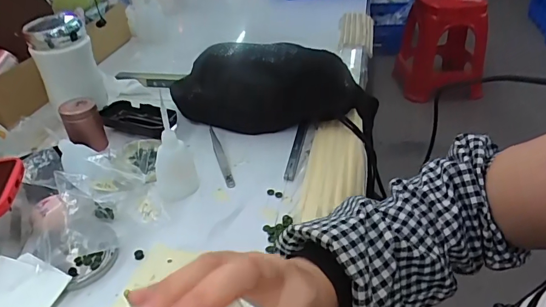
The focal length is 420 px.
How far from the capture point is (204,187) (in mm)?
506

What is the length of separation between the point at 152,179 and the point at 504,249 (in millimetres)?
373

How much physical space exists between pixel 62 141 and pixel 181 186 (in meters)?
0.164

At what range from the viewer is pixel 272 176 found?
50.6 cm

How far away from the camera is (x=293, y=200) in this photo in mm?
473

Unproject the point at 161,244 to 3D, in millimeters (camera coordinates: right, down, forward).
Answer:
(-112, 91, 426)

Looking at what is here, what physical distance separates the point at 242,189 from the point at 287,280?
0.857ft

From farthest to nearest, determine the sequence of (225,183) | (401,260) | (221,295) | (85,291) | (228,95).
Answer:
(228,95), (225,183), (85,291), (401,260), (221,295)

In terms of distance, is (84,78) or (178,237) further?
(84,78)

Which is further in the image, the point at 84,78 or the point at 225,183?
the point at 84,78

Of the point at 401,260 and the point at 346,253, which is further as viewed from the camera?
the point at 401,260

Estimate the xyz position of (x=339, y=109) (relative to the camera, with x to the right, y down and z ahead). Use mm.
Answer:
(96, -64, 619)

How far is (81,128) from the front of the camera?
54.7 centimetres

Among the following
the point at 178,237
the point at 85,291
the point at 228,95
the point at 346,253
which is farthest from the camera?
the point at 228,95

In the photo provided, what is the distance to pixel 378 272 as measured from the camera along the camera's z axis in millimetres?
317

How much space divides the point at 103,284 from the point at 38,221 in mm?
109

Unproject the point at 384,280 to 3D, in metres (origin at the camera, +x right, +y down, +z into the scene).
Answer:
(0.082, 0.093, 0.312)

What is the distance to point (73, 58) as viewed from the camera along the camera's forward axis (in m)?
0.576

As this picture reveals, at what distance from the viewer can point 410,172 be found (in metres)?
1.946

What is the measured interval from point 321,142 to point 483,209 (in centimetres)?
23.4

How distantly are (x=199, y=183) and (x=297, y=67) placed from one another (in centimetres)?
19.8

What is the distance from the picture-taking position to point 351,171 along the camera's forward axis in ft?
1.717

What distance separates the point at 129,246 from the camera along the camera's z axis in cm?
41.9
